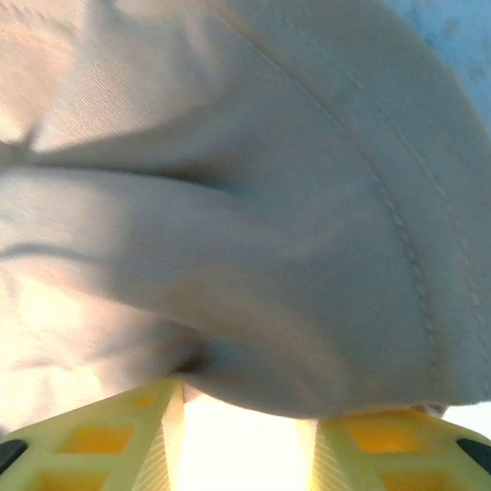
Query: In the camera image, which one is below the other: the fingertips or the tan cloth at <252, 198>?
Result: the fingertips
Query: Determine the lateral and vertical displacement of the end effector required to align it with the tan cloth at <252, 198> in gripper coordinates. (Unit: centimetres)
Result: right by 0.3 cm, up by 4.5 cm
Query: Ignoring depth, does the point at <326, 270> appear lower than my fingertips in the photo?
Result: no
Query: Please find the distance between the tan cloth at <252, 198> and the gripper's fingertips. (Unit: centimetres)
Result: 4.6 cm
